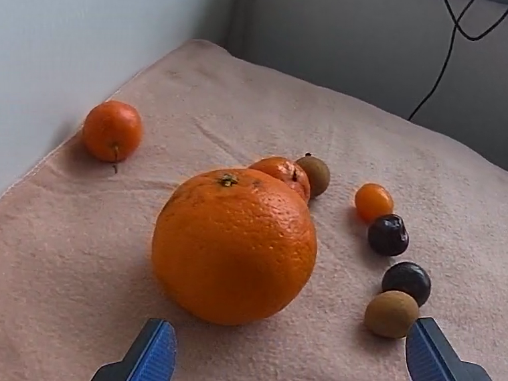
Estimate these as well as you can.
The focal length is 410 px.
Which way along the image's horizontal axis does the kumquat need to go to meet the big orange at 234,246? Reply with left or right. -> Left
Is the 4 centimetres opening of the gripper too small for the big orange at 234,246? (Y/N) -> Y
To reach the big orange at 234,246, which is stationary, would the kumquat move closer to the camera or farther from the camera? -> Closer
